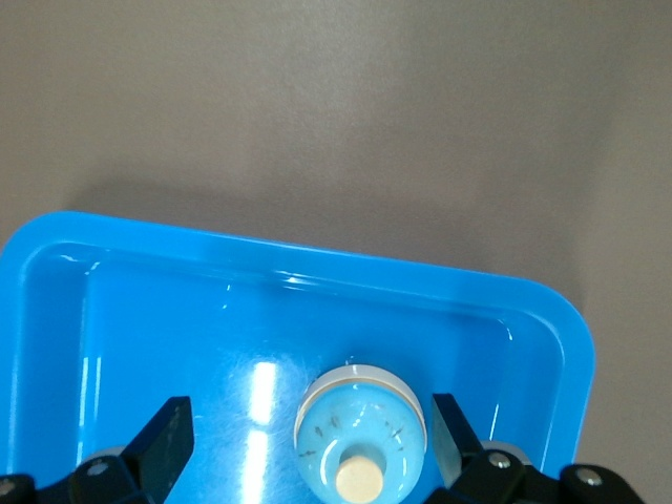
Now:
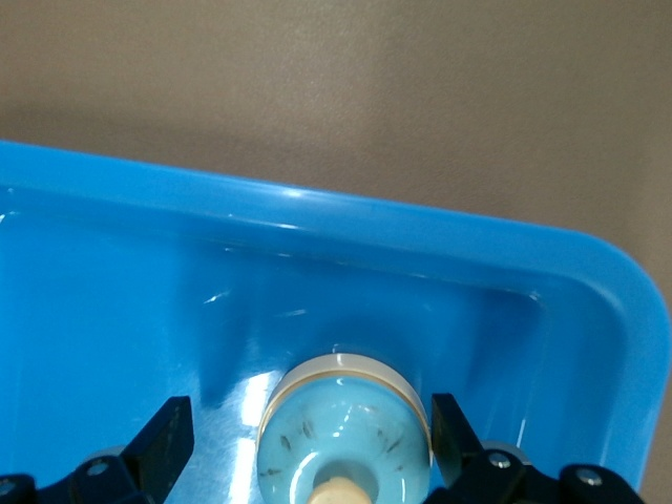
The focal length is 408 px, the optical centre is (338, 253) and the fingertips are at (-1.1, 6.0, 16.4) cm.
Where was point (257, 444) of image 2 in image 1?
[295, 434]
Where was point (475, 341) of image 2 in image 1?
[457, 354]
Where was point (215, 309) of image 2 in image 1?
[256, 332]
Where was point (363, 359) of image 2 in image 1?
[372, 368]
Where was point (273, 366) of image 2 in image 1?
[304, 374]
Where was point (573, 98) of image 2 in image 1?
[529, 171]
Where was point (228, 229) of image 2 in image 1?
[264, 276]
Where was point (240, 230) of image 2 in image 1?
[274, 277]
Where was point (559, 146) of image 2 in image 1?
[519, 207]
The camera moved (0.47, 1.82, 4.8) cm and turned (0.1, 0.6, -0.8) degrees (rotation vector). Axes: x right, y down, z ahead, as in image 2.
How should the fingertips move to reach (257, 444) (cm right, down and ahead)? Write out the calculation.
Same point in image 1: (295, 434)
Lens distortion: small
Corrected for the turn = (295, 434) rotated by (-0.1, -0.6, 0.8) degrees = (288, 434)
Parallax in x = 288 − 257 = 31 px
Pixels from centre = 288 − 338 = -50 px
Depth = (focal length × move right − pixels from centre × move ahead) ÷ parallax = (408 × 0.47 − (-50) × 4.8) ÷ 31 = (191.76 − (-240)) ÷ 31 = 431.76 ÷ 31 = 13.9 cm
Right of the camera = (x − centre x) × depth ÷ focal length = (257 − 338) × 13.9 ÷ 408 = -2.8 cm
Down from the camera = (y − centre y) × depth ÷ focal length = (444 − 253) × 13.9 ÷ 408 = 6.5 cm
Offset = (right, down, depth) − fingertips = (-2.8, 6.5, 13.9) − (-1.1, 6.0, 16.4) = (-1.7, 0.5, -2.5) cm
Between the fingers? maybe
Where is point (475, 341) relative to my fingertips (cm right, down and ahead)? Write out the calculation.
Same point in image 1: (457, 354)
Lens distortion: small
Corrected for the turn = (457, 354) rotated by (-0.1, -0.6, 0.8) degrees = (451, 356)
Parallax in x = 451 − 475 = -24 px
Pixels from centre = 451 − 338 = 113 px
Depth = (focal length × move right − pixels from centre × move ahead) ÷ parallax = (408 × 0.47 − 113 × 4.8) ÷ (-24) = (191.76 − 542.4) ÷ (-24) = -350.64 ÷ (-24) = 14.6 cm
Right of the camera = (x − centre x) × depth ÷ focal length = (475 − 338) × 14.6 ÷ 408 = 4.9 cm
Down from the camera = (y − centre y) × depth ÷ focal length = (341 − 253) × 14.6 ÷ 408 = 3.1 cm
Offset = (right, down, depth) − fingertips = (4.9, 3.1, 14.6) − (-1.1, 6.0, 16.4) = (6.0, -2.9, -1.8) cm
Between the fingers? no
